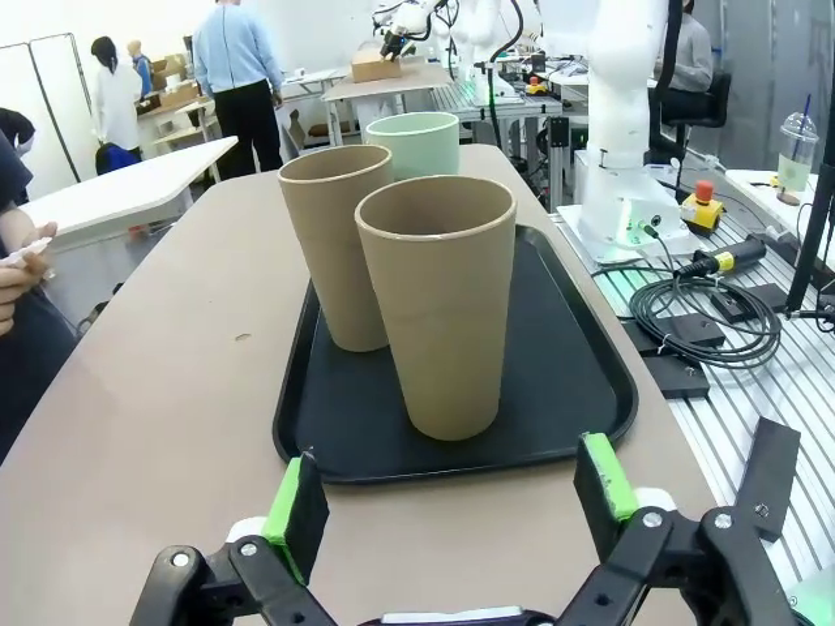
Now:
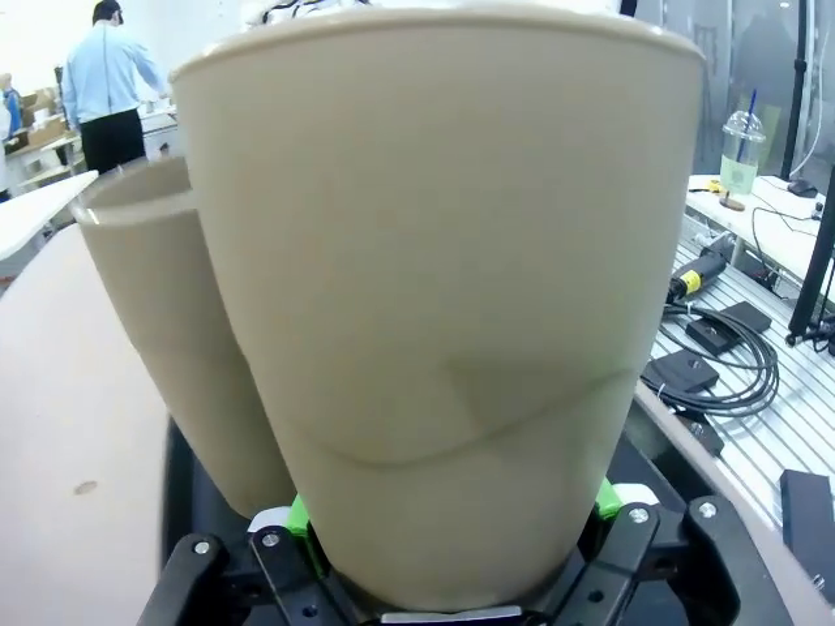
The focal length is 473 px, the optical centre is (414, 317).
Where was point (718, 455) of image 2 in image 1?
[704, 395]
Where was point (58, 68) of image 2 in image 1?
[186, 37]
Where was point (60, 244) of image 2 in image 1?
[215, 196]
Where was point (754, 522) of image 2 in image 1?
[652, 398]
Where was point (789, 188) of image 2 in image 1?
out of view
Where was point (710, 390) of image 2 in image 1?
[715, 346]
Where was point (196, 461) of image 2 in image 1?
[320, 316]
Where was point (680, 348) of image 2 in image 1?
[697, 312]
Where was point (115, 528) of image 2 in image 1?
[261, 355]
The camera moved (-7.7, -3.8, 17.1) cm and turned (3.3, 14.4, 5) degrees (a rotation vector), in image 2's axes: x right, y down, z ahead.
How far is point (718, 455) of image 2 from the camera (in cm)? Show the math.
In image 1: (704, 395)
Lens distortion: too large to triangulate
Depth by eye ≈ 39.2 cm
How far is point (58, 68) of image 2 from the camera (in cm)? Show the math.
In image 1: (186, 37)
Lens distortion: too large to triangulate
Depth by eye ≈ 323.9 cm
